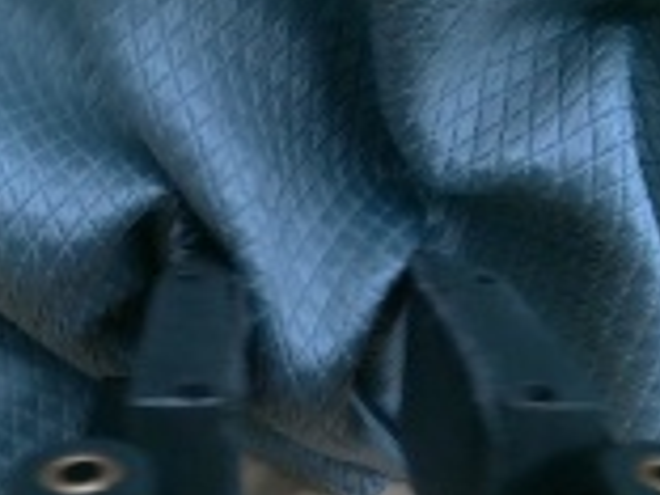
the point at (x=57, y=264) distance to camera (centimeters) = 9.0
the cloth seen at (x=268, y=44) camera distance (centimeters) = 9.1
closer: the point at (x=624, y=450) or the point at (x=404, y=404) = point at (x=624, y=450)
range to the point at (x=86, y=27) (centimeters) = 8.7
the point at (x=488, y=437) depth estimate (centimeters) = 7.2
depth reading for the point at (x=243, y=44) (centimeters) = 9.0
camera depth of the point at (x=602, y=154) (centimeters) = 9.4
